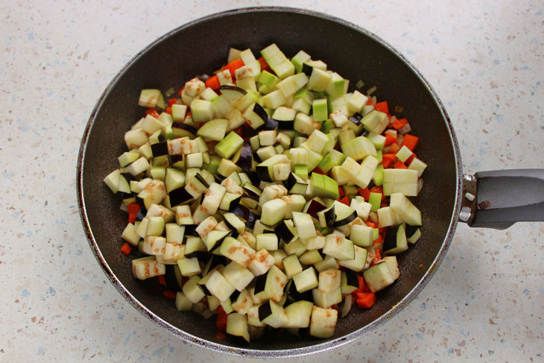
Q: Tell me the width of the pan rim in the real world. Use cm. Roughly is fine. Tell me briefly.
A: It's about 28 cm across.
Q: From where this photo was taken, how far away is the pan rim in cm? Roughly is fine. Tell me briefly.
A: Depth: 42 cm.
